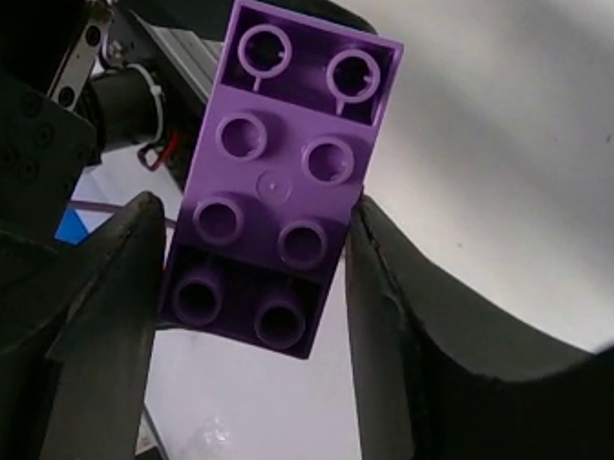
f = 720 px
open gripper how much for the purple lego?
3.1 centimeters

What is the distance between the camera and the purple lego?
13.3 centimeters

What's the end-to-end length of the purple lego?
6.2 centimeters

